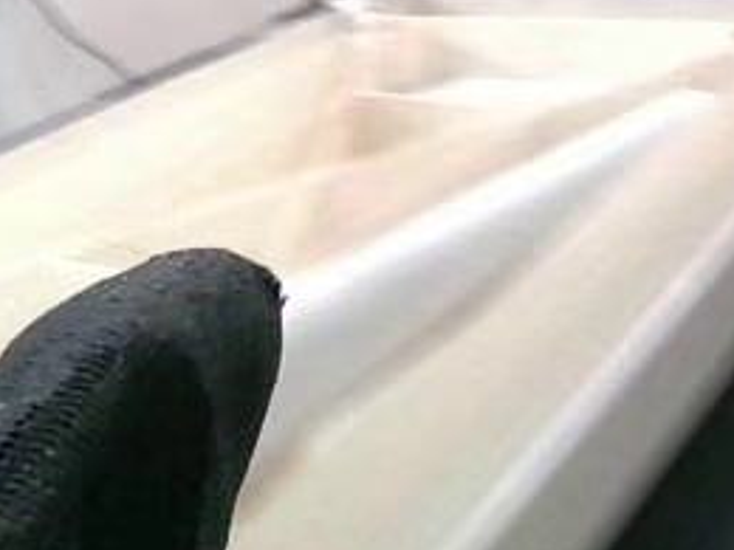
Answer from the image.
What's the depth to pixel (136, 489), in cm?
7.8 centimetres
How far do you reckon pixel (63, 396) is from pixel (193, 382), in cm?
1.3 centimetres
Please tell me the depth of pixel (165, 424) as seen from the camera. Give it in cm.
8.2 centimetres
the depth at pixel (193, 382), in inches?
3.4 inches
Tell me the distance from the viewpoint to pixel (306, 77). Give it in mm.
542 millimetres
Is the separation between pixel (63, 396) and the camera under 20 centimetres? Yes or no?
yes
